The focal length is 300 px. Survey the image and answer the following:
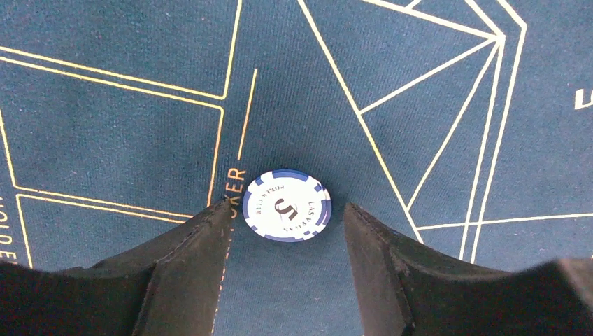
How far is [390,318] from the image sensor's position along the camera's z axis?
78 mm

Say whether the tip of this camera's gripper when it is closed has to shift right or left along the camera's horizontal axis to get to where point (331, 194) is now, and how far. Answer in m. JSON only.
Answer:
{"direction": "right", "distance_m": 0.022}

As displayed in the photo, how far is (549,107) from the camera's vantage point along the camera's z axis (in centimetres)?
13.0

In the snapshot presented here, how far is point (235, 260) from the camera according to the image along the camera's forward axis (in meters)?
0.17

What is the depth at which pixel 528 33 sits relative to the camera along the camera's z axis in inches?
4.51

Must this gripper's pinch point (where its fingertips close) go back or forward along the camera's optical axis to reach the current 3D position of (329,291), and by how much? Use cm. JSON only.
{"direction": "forward", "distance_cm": 3.2}

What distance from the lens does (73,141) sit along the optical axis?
12.9 centimetres

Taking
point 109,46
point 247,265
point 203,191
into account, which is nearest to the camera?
point 109,46

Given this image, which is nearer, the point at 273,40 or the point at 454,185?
the point at 273,40

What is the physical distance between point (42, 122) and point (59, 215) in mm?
49

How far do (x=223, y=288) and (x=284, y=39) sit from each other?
0.14m

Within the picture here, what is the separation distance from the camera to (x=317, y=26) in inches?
4.38

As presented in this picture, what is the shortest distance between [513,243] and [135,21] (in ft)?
0.70

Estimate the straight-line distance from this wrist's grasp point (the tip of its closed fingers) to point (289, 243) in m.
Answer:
0.03

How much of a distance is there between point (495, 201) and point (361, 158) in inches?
3.05

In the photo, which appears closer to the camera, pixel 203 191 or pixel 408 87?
pixel 408 87

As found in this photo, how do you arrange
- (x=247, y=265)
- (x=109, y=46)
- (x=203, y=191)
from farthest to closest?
1. (x=247, y=265)
2. (x=203, y=191)
3. (x=109, y=46)

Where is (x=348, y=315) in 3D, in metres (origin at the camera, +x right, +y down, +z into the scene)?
(0.037, 0.093, 0.193)

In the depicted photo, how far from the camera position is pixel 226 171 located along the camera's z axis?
0.456ft

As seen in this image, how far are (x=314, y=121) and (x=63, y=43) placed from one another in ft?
0.33

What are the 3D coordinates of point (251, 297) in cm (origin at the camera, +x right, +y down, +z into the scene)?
(-2.4, 7.6, 18.2)

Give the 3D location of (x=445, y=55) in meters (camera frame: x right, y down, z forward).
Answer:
(0.061, -0.045, 0.118)

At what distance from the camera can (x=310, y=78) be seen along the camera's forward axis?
0.12 m

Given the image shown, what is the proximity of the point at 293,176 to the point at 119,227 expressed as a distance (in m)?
0.09

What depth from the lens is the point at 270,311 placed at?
189 millimetres

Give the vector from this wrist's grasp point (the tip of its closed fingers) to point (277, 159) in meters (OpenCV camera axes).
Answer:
(-0.004, -0.023, -0.012)

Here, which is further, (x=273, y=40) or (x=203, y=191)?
(x=203, y=191)
